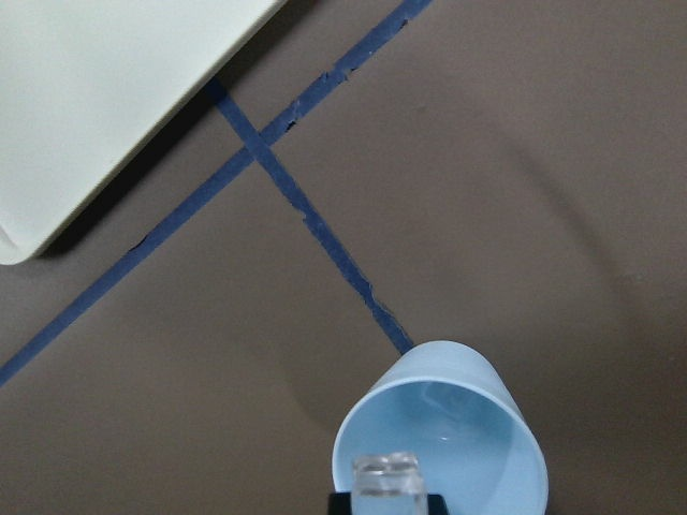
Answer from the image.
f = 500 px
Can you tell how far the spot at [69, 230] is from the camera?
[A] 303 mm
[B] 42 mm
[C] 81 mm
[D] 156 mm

A

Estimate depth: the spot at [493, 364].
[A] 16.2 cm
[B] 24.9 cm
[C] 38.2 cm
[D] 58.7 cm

B

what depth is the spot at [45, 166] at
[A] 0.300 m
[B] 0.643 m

A

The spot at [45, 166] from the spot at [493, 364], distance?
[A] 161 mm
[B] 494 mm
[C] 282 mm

C

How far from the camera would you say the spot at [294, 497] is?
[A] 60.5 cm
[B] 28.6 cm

B

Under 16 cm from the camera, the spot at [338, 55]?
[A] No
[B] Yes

A

